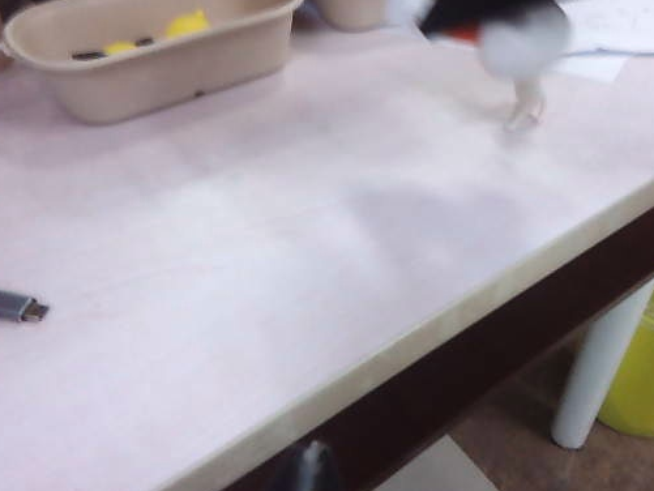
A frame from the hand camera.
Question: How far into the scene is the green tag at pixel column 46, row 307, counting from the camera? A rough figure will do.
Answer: no green tag visible

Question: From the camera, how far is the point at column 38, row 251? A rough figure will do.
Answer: approx. 30cm

